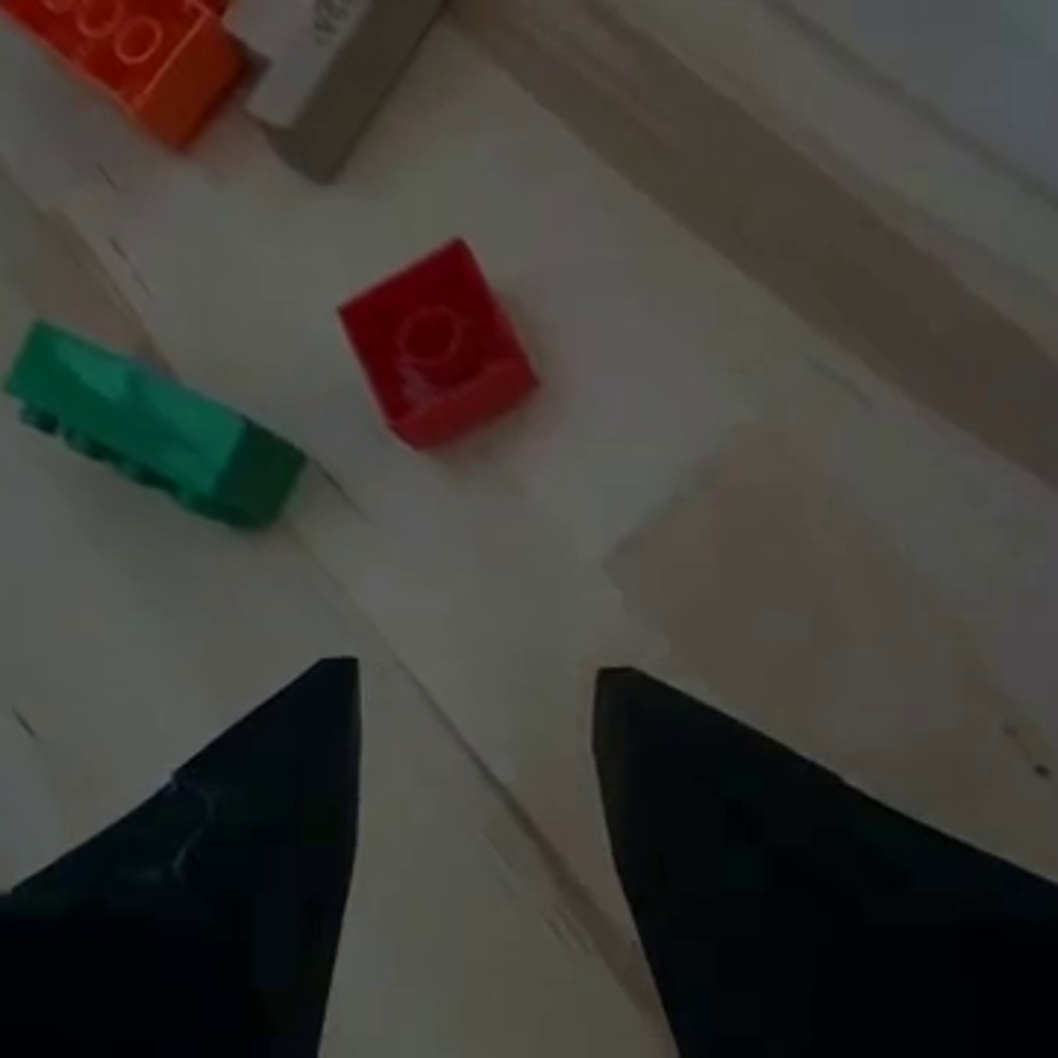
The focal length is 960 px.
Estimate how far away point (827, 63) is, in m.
0.209
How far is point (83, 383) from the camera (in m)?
0.215
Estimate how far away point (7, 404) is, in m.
0.262
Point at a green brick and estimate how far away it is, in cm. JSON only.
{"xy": [183, 445], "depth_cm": 20.4}
